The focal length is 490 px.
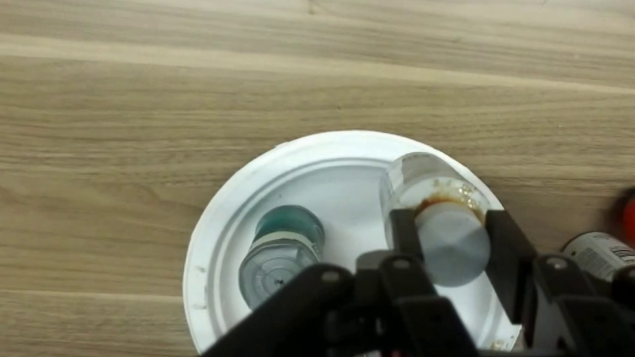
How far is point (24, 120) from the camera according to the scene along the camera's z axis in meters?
0.317

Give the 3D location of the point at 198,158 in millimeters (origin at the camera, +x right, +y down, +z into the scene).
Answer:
(-74, -13, 316)

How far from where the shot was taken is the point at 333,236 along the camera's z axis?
12.71 inches

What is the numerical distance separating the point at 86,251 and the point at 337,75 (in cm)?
20.0

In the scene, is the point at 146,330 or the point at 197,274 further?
the point at 146,330

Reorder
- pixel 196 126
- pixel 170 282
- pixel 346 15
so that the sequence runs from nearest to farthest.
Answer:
pixel 346 15, pixel 196 126, pixel 170 282

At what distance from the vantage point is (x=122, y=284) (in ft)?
1.117

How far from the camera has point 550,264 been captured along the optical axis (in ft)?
0.400

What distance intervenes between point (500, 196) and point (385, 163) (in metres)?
0.083

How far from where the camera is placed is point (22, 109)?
315mm

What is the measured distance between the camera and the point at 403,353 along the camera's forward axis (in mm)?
95

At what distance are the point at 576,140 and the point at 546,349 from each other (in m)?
0.232

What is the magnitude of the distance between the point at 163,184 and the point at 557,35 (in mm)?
262

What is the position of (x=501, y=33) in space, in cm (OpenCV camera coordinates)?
(11.1, -8.8, 28.6)

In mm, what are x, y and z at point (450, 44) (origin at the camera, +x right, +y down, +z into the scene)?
(81, -81, 289)

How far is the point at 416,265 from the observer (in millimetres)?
126

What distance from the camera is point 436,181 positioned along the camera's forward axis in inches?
7.07

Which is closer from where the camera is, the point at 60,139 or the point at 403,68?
the point at 403,68

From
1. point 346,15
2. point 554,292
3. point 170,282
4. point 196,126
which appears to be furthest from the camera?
point 170,282

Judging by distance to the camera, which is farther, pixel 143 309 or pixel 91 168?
pixel 143 309

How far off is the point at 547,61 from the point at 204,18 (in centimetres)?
20.9

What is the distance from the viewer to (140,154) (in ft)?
1.041

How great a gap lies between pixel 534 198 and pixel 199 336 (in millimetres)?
237
